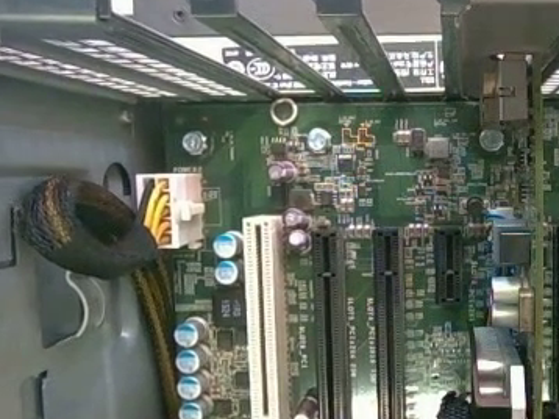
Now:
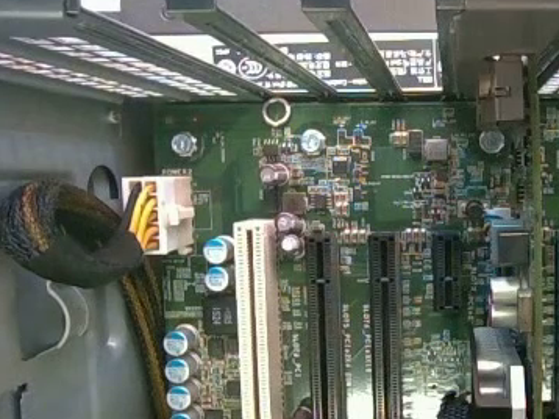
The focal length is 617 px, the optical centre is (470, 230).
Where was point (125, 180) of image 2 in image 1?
[139, 177]
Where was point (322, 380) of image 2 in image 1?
[328, 371]
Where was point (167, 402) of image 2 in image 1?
[178, 392]
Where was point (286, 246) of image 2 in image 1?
[293, 240]
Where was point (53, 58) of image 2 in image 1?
[79, 60]
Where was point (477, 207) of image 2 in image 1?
[477, 203]
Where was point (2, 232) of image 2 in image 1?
[26, 224]
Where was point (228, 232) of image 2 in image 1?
[237, 227]
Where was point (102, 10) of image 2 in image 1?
[126, 13]
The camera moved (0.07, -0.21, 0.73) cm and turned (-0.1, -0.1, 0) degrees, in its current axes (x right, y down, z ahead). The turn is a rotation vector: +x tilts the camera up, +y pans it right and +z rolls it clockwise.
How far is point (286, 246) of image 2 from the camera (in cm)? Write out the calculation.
Same point in image 1: (293, 240)
Lens distortion: small
Without the rotation = (293, 240) rotated by (0.1, 0.1, 0) degrees = (294, 239)
Shift in x = 294 − 286 = 8 px, too small to triangulate
Depth ≈ 19.2 cm
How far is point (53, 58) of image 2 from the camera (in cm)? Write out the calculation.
Same point in image 1: (79, 60)
Lens distortion: too large to triangulate
Depth ≈ 12.3 cm
